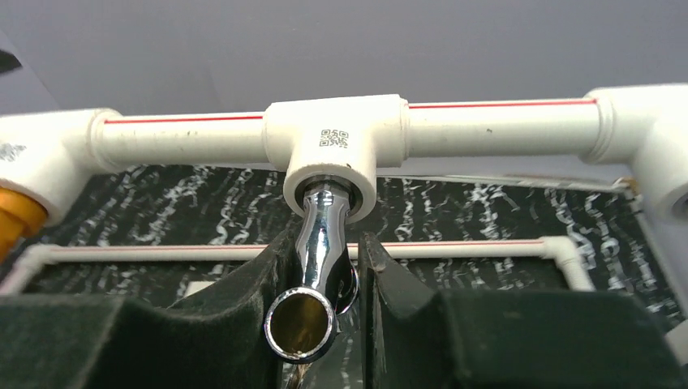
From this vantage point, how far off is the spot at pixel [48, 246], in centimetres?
61.8 centimetres or so.
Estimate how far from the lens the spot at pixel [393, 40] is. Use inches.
It's about 21.4 inches away.
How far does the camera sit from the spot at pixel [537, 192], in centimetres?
Its depth is about 63.8 centimetres.
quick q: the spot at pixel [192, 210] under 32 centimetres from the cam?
no
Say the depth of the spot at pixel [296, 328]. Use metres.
That's 0.097 metres.
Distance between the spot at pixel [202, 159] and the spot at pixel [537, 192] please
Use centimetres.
Close to 63.0 centimetres.
